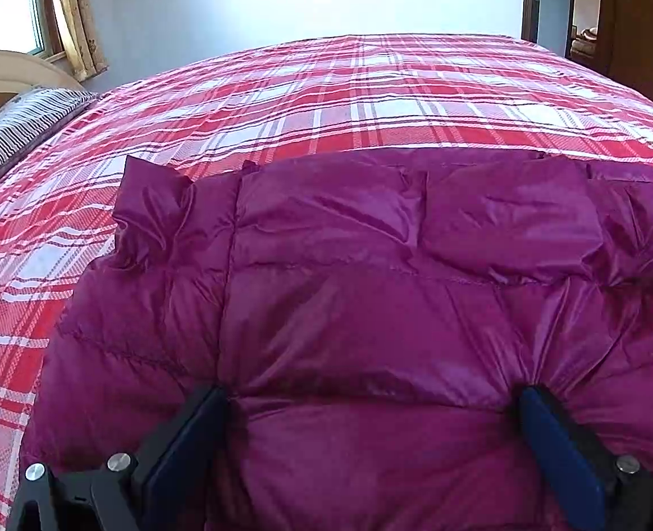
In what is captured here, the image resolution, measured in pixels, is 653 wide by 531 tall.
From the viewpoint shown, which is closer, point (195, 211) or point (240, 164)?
point (195, 211)

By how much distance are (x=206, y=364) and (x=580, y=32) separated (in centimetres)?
462.8

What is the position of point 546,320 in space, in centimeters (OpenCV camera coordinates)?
(7.2, 1.8, 9.8)

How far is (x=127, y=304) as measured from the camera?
11.5 cm

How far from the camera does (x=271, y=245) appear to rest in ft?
0.40

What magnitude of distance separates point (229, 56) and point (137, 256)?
1.06 metres

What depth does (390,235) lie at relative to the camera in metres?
0.12

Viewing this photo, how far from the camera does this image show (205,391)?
0.10m

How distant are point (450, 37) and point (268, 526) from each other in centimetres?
116.5

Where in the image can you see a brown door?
[652, 8]

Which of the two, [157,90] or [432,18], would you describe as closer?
[157,90]

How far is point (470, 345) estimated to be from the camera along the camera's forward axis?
0.315ft

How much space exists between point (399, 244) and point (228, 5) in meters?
2.20

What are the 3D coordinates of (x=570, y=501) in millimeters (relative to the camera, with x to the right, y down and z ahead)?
(56, 56, 54)

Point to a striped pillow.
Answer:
(15, 134)

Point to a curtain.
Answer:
(78, 8)

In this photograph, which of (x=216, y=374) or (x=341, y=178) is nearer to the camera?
(x=216, y=374)

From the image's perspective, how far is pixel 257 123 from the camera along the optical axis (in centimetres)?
36.0

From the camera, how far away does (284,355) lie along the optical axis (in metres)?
0.10

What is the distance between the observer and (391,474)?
0.264 feet
